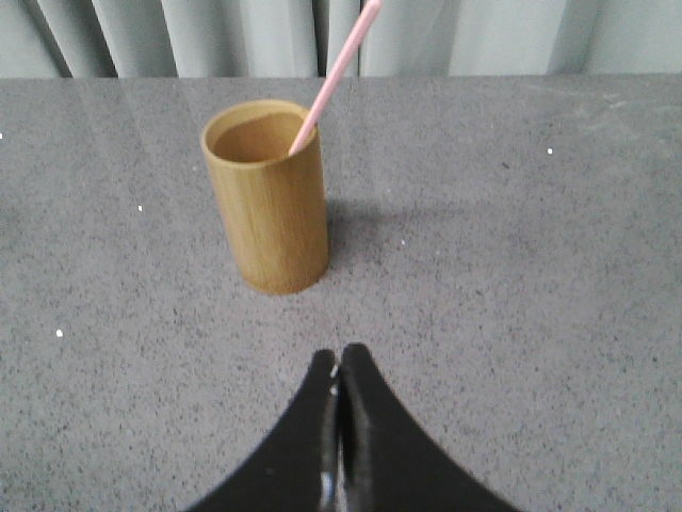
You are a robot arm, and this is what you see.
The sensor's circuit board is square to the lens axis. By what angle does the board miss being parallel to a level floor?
~44 deg
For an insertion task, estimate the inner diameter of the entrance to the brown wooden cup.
~7.6 centimetres
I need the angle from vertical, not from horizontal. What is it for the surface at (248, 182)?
~1 deg
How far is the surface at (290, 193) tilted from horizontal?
~89 deg
